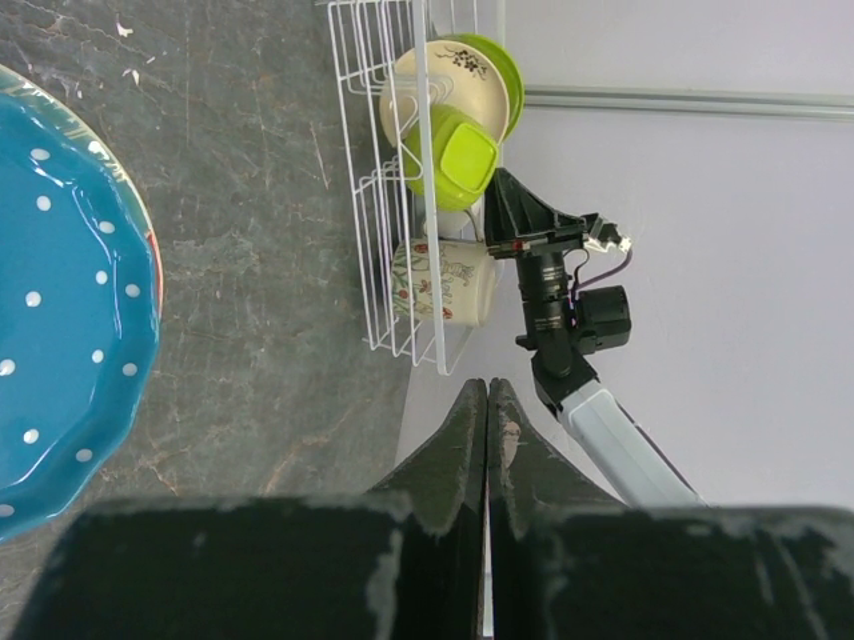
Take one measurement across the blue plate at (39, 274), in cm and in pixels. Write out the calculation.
Real size ≈ 19.1 cm
Opposite edges: (40, 115), (40, 523)
Size in the image = 523 − 115 = 408 px
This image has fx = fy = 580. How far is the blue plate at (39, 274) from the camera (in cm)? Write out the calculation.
Depth = focal length × real size ÷ size in the image = 580 × 19.1 ÷ 408 = 27.2 cm
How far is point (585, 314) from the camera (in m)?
0.663
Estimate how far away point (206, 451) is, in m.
0.446
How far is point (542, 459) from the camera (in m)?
0.092
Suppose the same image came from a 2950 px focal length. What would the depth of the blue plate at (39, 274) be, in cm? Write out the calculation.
Depth = focal length × real size ÷ size in the image = 2950 × 19.1 ÷ 408 = 138.1 cm
